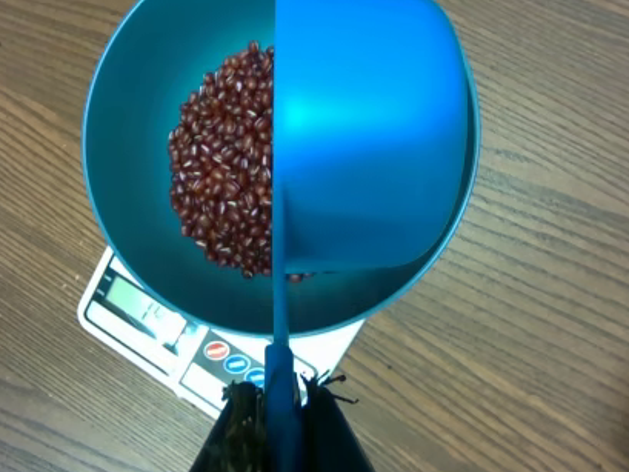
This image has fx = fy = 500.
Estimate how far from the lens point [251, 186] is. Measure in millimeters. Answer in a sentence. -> Point [251, 186] is at a depth of 249 millimeters.
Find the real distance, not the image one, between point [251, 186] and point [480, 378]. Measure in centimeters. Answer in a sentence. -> From point [251, 186] to point [480, 378] it is 17.4 centimeters.
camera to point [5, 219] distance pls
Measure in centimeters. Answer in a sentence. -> The estimated depth of point [5, 219] from the camera is 32.4 centimeters.
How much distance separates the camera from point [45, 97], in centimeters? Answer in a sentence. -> From where the picture was taken, point [45, 97] is about 32.2 centimeters away.
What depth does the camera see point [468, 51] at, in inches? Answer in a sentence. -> Measured from the camera, point [468, 51] is 11.6 inches away.
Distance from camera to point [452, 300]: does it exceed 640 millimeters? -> no
